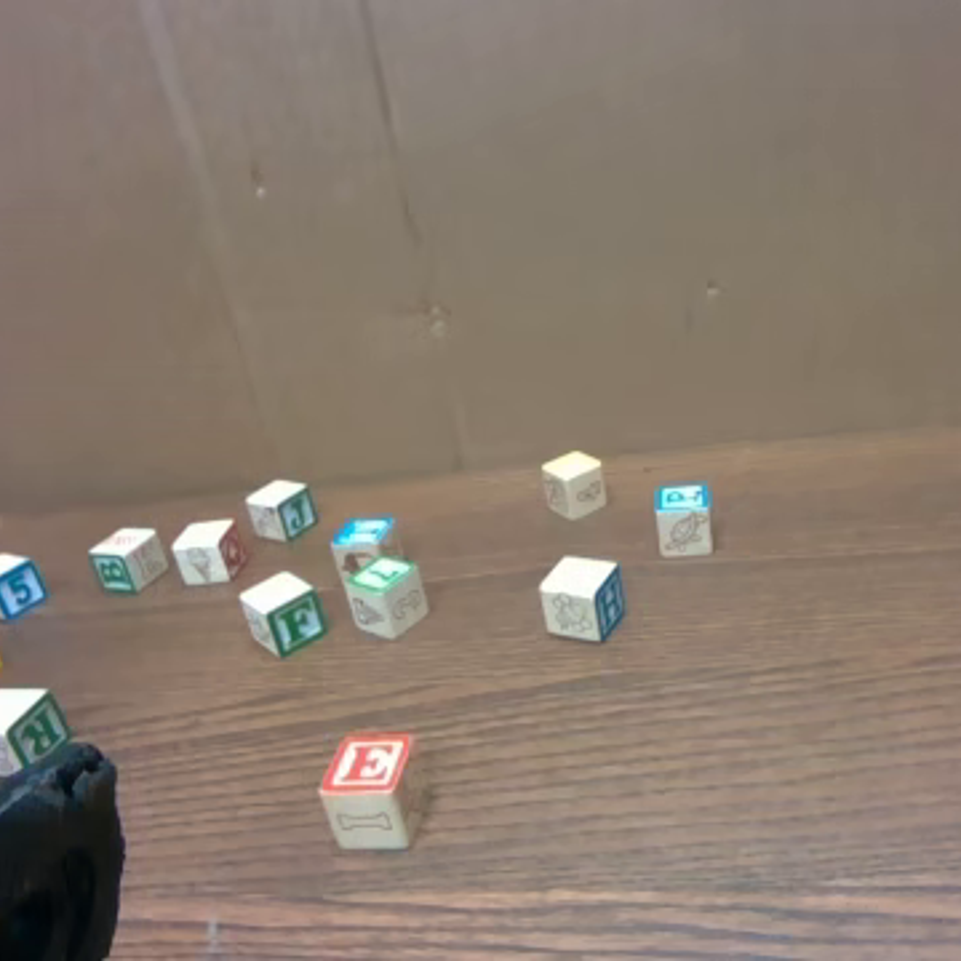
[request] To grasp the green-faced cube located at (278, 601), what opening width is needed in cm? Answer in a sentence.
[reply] It measures about 3.7 cm.
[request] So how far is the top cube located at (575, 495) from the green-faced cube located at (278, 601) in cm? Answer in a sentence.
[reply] It comes to 18.9 cm.
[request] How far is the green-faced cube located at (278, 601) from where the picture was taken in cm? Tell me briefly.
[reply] Approximately 45.6 cm.
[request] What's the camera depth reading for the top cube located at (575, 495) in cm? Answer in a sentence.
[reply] The depth is 54.8 cm.
